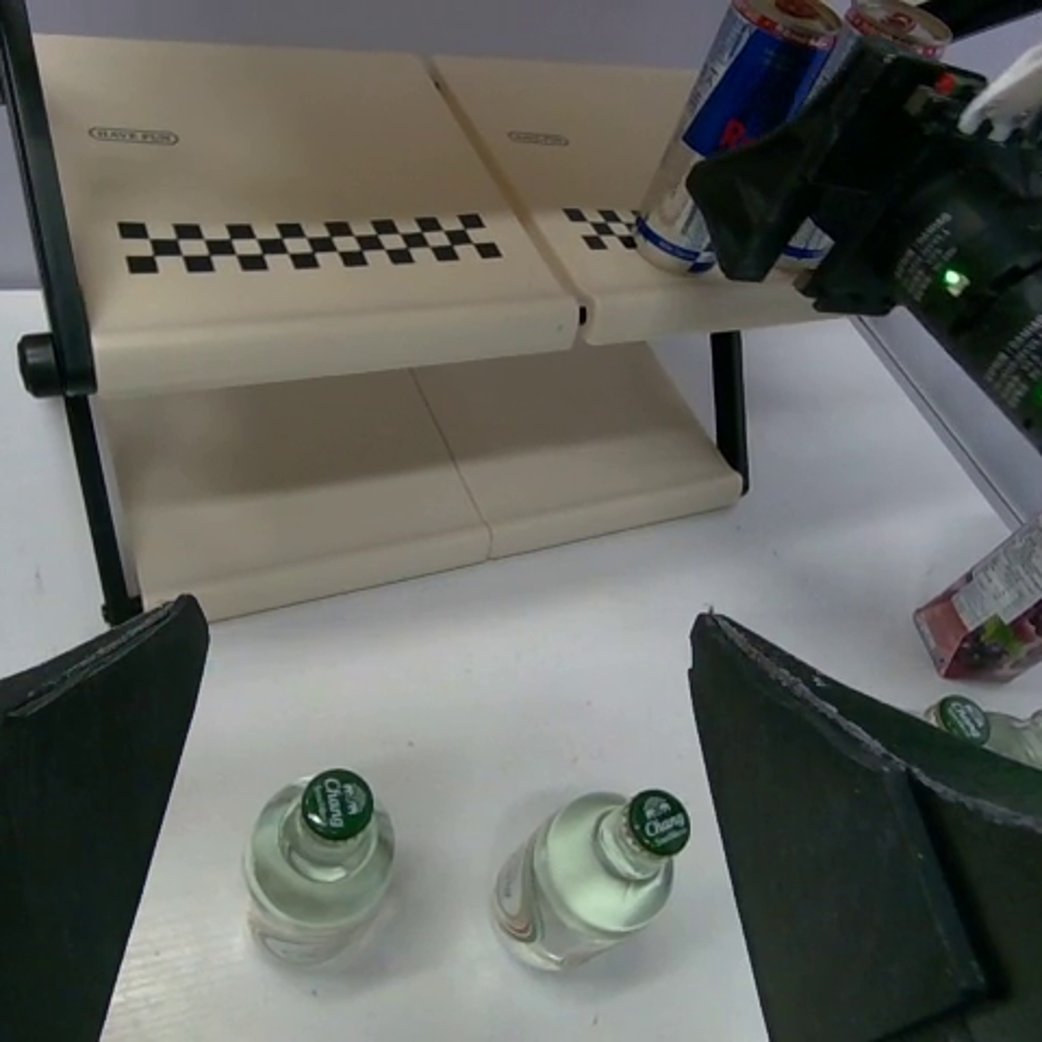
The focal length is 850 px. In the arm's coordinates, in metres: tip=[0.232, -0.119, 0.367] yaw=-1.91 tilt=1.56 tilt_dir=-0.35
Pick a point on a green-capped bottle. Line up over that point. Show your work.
Green-capped bottle: at (320, 852)
Where the gripper would land: (281, 996)
Error right in the picture ≈ -0.001 m
Error up in the picture ≈ 0.025 m
Picture right, in the arm's axes = (cos(yaw), sin(yaw)) = (cos(-1.91), sin(-1.91)) = (-0.333, -0.943)
Picture up, in the arm's axes = (-sin(yaw), cos(yaw)) = (0.943, -0.333)
Move = error right × picture right + error up × picture up = -0.001 × (-0.333, -0.943) + 0.025 × (0.943, -0.333) = (0.024, -0.007) m
Goal = tip + move = (0.232, -0.119) + (0.024, -0.007) = (0.256, -0.126) m
Length of the move = √(0.024² + (-0.007)²) = 0.025 m
Already lined up (within 0.02 m)? 0.025 ≥ 0.02, so no
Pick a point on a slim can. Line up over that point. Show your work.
Slim can: at (773, 44)
Where the gripper would land: (281, 996)
Error right in the picture ≈ 0.139 m
Error up in the picture ≈ 0.328 m
Picture right, in the arm's axes = (cos(yaw), sin(yaw)) = (cos(-1.91), sin(-1.91)) = (-0.333, -0.943)
Picture up, in the arm's axes = (-sin(yaw), cos(yaw)) = (0.943, -0.333)
Move = error right × picture right + error up × picture up = 0.139 × (-0.333, -0.943) + 0.328 × (0.943, -0.333) = (0.263, -0.240) m
Goal = tip + move = (0.232, -0.119) + (0.263, -0.240) = (0.495, -0.359) m
Length of the move = √(0.263² + (-0.240)²) = 0.356 m
Already lined up (within 0.02 m)? 0.356 ≥ 0.02, so no
